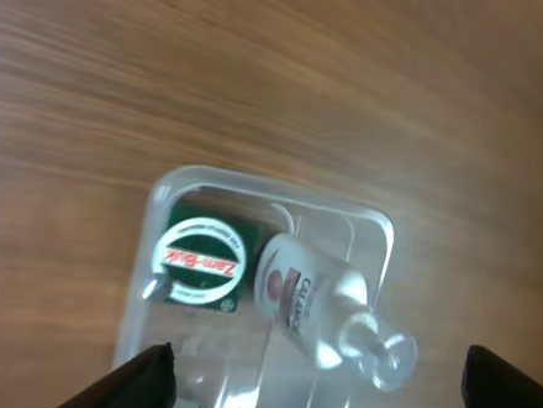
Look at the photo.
How far must the end effector move forward until its tips are level with the container seen at column 259, row 399? -> 0.162 m.
wrist cam says up or down from the gripper's centerline for the container seen at column 259, row 399? -> Down.
In this wrist-cam shot, is the container seen at column 259, row 399 right of the fingers? Yes or no? -> No.
